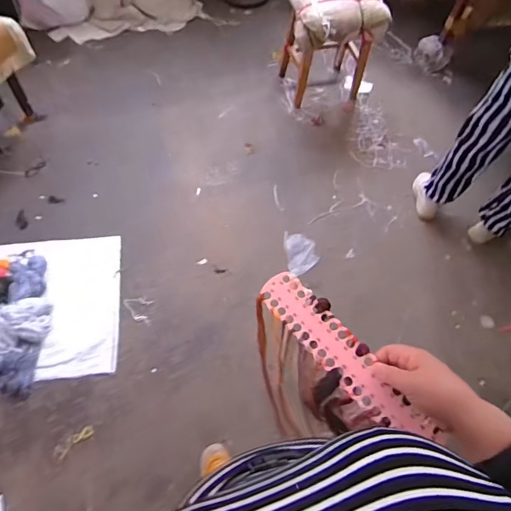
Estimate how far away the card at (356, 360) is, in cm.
56.0
